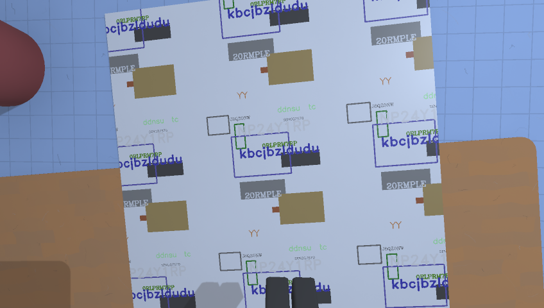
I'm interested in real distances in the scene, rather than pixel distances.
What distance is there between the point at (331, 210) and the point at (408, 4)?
It comes to 5.4 inches.

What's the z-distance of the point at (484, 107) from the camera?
Looks like 7.6 inches.

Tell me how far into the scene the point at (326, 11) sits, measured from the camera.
Close to 7.8 inches.

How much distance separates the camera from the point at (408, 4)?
Roughly 7.6 inches from the viewpoint.

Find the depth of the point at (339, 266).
Maybe 8.0 inches.

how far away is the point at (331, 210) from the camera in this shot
It's roughly 8.0 inches from the lens.

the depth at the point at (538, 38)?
The camera is 7.4 inches from the point at (538, 38).

